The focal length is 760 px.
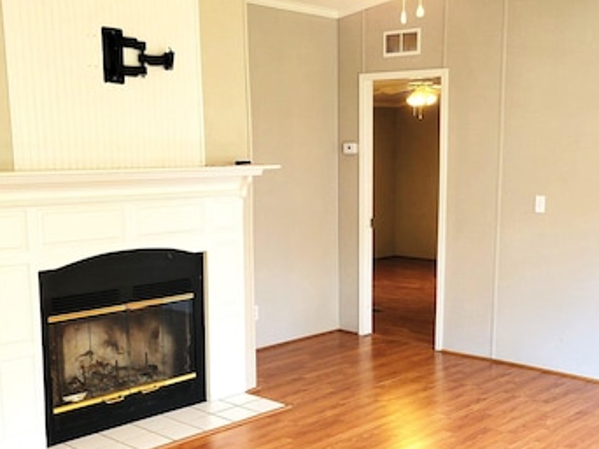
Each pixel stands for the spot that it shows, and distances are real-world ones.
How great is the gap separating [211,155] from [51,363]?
151 centimetres

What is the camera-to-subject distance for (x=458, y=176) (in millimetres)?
5771

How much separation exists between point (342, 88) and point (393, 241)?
17.4 ft

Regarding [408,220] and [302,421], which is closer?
[302,421]

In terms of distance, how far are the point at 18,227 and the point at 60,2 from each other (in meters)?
1.14

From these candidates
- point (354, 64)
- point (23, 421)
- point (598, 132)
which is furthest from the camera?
point (354, 64)

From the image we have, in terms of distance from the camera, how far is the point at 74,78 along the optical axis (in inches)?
160

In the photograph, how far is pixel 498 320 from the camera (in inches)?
221

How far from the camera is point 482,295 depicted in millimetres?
5692

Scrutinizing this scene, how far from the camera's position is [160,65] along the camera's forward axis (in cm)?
438

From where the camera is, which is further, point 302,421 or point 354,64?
point 354,64

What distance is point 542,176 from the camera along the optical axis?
531 centimetres

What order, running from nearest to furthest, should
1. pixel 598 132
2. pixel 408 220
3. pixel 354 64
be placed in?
pixel 598 132 < pixel 354 64 < pixel 408 220

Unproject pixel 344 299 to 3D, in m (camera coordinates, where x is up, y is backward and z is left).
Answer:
(-0.66, -6.72, -0.40)

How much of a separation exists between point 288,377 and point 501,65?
106 inches

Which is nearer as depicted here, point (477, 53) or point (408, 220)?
point (477, 53)

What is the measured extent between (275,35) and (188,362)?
2724mm

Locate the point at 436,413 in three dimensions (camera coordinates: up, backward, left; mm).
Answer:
(-1149, -4555, -839)

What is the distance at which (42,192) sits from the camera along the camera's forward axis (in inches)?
152

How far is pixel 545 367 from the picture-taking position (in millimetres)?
5370

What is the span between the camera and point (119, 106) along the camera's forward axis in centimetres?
426

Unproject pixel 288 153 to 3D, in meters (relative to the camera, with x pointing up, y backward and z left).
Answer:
(0.57, -6.23, 0.08)

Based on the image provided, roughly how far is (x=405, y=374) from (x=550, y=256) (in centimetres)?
133
